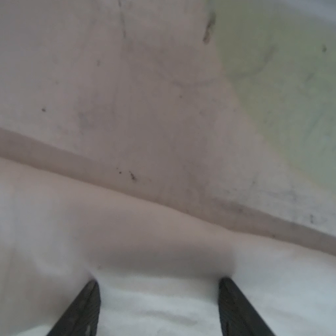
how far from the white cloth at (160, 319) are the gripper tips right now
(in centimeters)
1.6 centimeters
